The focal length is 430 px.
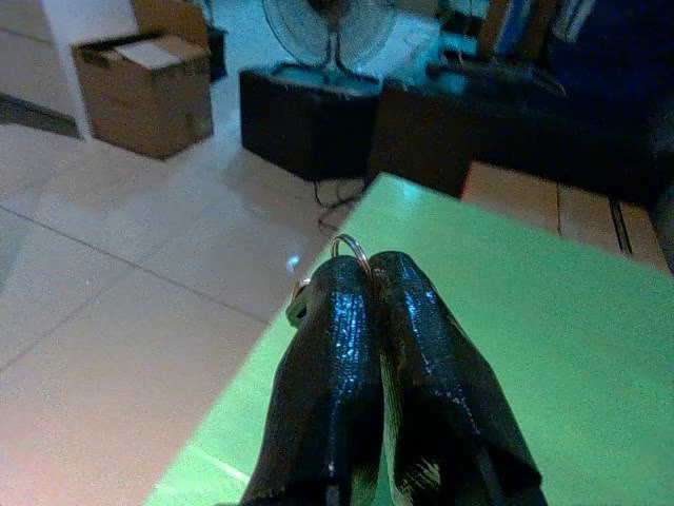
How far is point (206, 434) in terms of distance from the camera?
26.2 centimetres

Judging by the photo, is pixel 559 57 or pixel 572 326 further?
pixel 559 57

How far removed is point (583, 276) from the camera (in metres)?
0.429

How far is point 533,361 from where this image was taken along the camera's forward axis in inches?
13.35

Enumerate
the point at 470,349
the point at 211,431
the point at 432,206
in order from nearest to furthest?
the point at 470,349 → the point at 211,431 → the point at 432,206

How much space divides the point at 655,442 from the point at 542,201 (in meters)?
0.537

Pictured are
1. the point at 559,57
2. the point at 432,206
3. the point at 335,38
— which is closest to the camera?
the point at 432,206

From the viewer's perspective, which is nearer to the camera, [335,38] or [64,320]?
[64,320]

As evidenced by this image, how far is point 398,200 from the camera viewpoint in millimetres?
489

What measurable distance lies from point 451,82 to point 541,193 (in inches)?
10.89

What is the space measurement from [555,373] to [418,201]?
0.235 m

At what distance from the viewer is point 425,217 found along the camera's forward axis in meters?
0.471

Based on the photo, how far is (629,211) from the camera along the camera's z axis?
0.777m

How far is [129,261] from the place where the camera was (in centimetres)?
110.7

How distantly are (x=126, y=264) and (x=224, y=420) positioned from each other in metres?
0.955

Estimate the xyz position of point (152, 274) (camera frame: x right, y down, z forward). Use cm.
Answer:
(-46.3, 6.0, 108.1)

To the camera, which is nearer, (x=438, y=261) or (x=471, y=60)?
(x=438, y=261)

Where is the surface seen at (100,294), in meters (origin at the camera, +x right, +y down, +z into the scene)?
(-0.560, 0.104, 1.020)

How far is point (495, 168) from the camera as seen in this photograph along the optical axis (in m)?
0.830

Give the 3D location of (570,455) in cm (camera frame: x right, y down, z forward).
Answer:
(15.6, 13.6, 28.2)

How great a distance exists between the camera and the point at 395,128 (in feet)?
2.816

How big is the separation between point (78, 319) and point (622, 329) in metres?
1.023

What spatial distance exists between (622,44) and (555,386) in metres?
0.856
